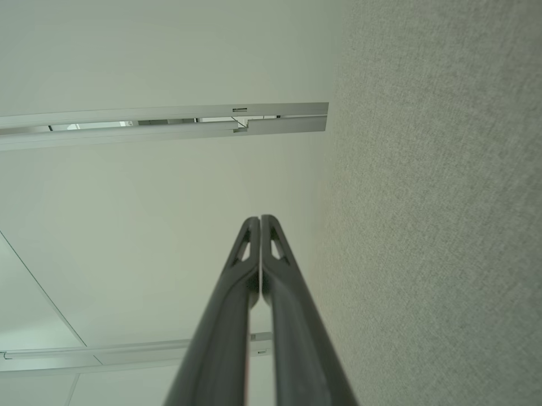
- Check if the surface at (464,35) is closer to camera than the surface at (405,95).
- Yes
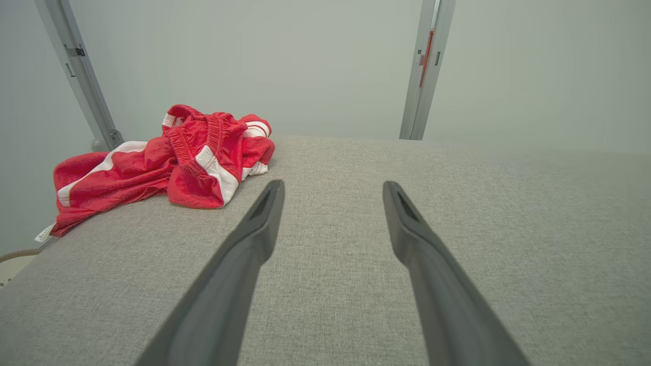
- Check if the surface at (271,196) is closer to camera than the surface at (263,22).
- Yes
